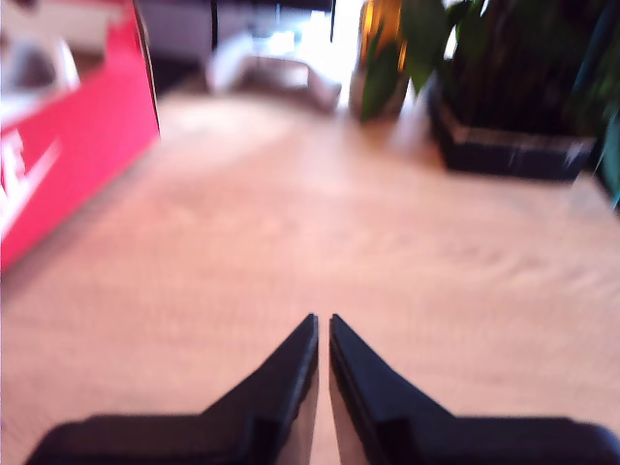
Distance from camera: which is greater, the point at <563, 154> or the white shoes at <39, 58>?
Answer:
Probably the point at <563, 154>.
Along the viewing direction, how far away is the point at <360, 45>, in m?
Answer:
Maybe 0.474 m.
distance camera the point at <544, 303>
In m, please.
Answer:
0.290 m.
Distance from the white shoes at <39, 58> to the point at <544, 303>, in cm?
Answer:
Around 38.0 cm.
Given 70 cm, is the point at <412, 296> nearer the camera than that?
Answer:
Yes
